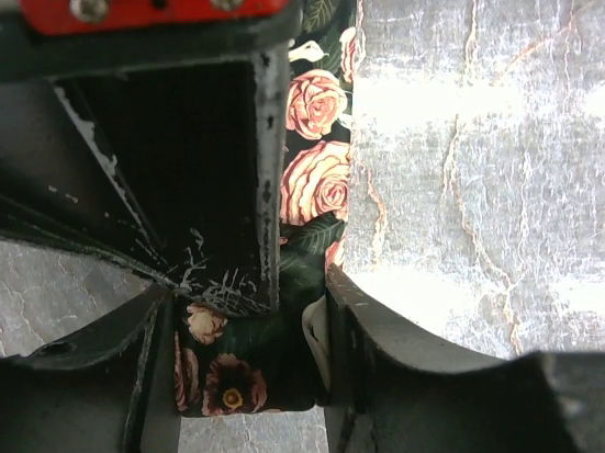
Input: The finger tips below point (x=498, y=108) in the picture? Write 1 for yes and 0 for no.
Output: 1
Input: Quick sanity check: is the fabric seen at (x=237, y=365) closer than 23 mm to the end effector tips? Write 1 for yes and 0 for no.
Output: 0
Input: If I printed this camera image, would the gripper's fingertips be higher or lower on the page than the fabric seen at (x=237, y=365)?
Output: higher
